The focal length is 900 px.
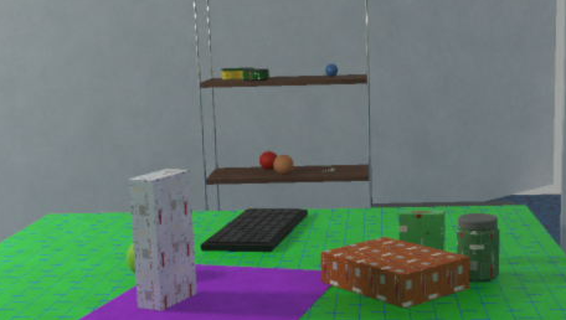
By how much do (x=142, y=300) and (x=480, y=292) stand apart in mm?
488

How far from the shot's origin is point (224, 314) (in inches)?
48.99

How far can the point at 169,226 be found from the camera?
1.280 m

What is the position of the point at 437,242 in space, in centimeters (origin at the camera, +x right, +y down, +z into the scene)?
(24.9, 13.3, 143.9)

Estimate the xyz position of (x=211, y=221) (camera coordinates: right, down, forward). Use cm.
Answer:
(-14.5, 12.6, 185.2)

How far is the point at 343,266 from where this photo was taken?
132.8 centimetres

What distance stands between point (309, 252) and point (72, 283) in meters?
0.400

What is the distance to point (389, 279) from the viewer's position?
1250 millimetres

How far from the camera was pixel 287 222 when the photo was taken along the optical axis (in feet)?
5.687

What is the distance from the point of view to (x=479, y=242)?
1330mm

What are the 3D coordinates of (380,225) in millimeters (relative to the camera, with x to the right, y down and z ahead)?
(191, 128, 1755)

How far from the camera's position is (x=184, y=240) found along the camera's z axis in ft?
4.309

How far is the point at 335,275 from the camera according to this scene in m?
1.346

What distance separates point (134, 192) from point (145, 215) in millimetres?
35

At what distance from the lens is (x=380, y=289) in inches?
49.89
